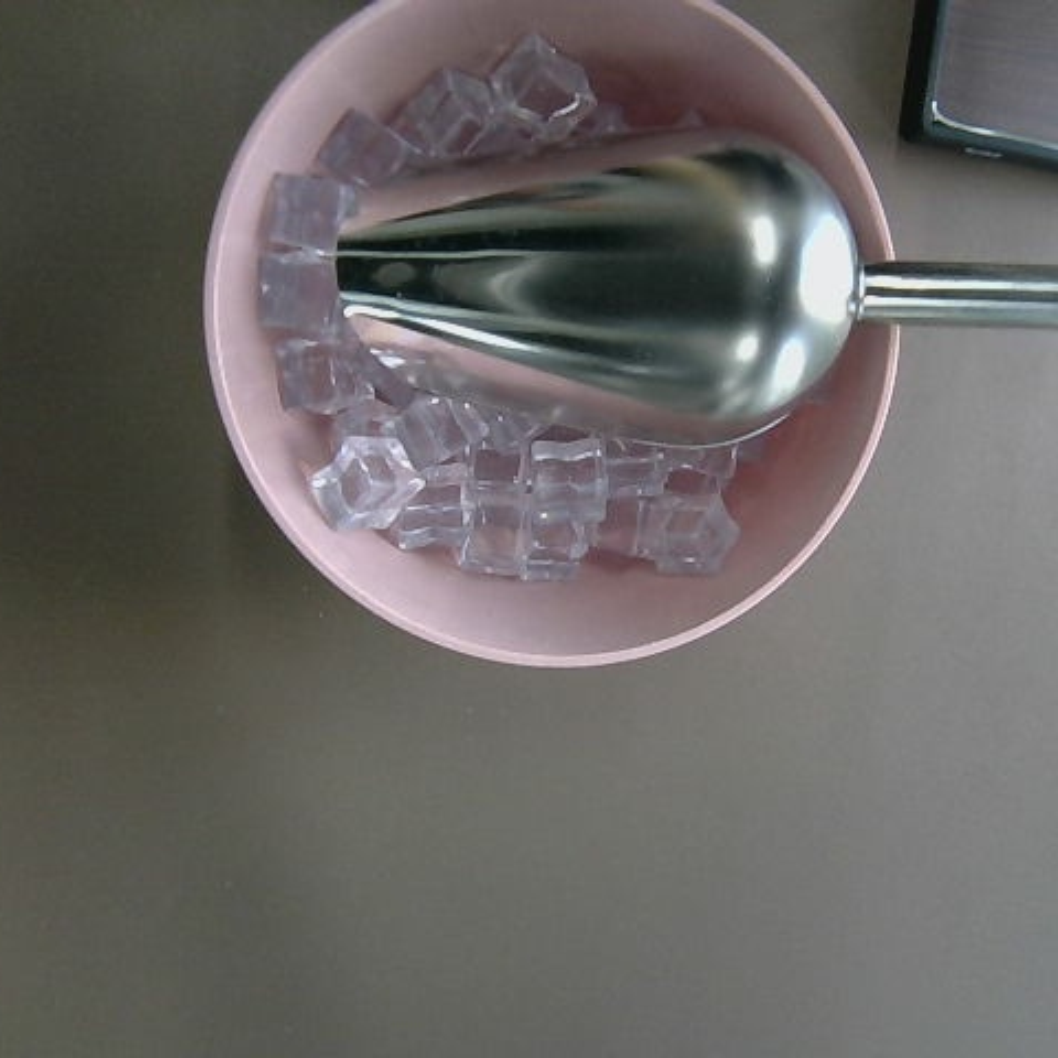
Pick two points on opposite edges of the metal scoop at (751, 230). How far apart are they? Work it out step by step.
Actual span ≈ 8.1 cm
Edge pixels: (732, 132), (786, 411)
Span in the image = sqrt((786 - 732)^2 + (411 - 132)^2) = 284 px
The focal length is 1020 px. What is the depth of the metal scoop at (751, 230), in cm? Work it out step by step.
Distance = focal length * actual span / span in the image = 1020 * 8.1 / 284 = 29.1 cm
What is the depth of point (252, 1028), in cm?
39.7
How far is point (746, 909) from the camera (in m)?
0.442
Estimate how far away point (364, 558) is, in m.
0.308
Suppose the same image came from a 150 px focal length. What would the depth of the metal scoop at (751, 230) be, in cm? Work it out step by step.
Distance = focal length * actual span / span in the image = 150 * 8.1 / 284 = 4.3 cm
